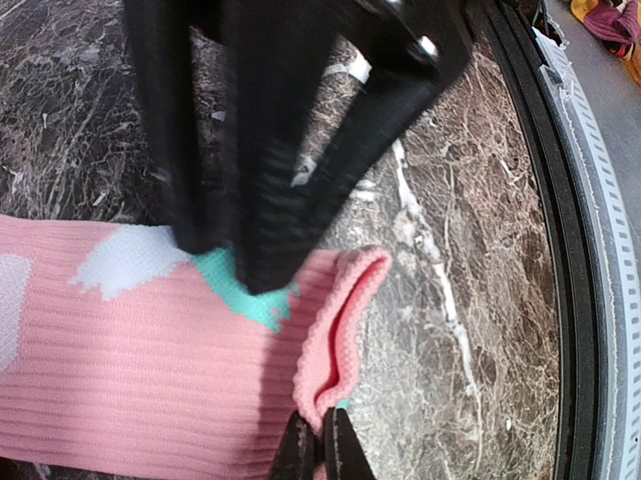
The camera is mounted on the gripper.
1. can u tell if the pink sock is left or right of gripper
left
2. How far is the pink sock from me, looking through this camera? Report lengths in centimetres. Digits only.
8.7
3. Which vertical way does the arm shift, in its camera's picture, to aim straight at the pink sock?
up
